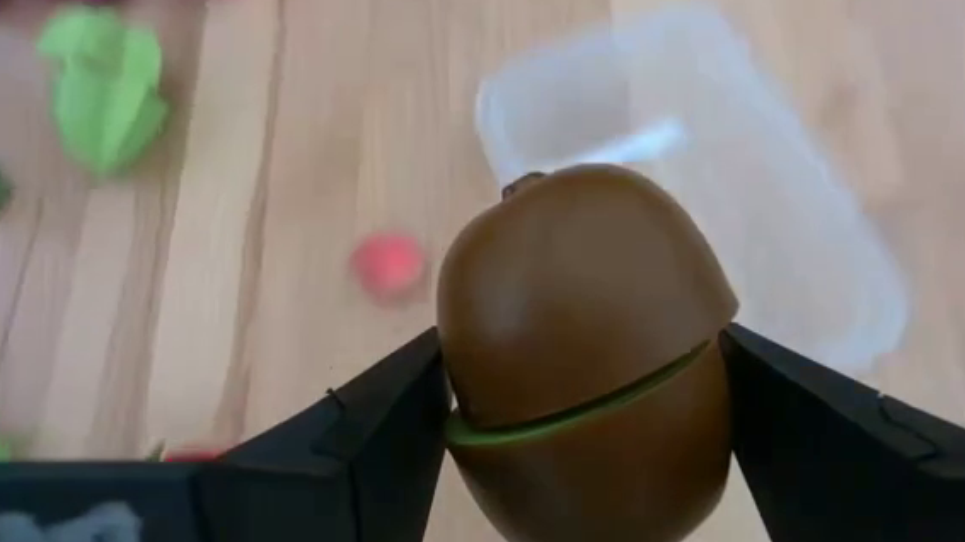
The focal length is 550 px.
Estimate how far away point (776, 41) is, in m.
0.304
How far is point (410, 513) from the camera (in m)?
0.078
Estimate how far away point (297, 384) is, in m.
0.252
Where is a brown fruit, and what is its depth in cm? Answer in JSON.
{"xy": [585, 294], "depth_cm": 8.3}
